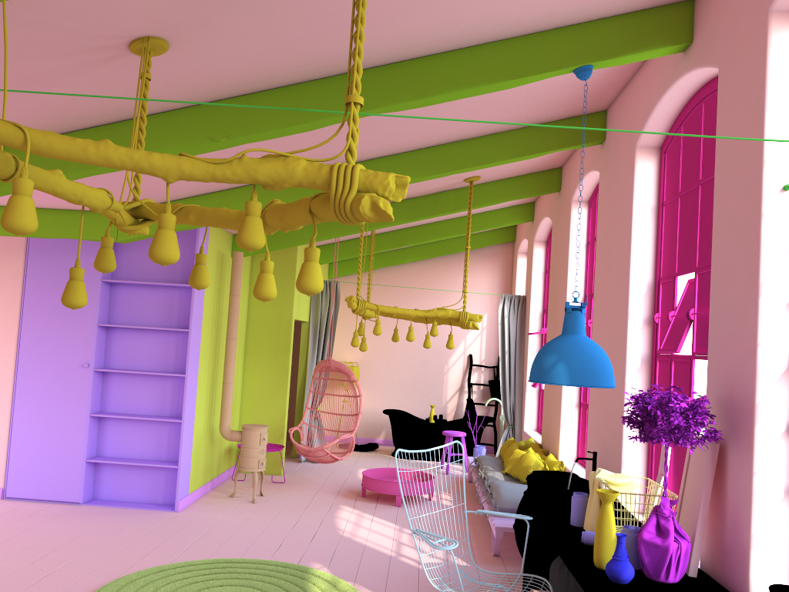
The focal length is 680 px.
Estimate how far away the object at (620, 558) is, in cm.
326.3
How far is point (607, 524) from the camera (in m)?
3.409
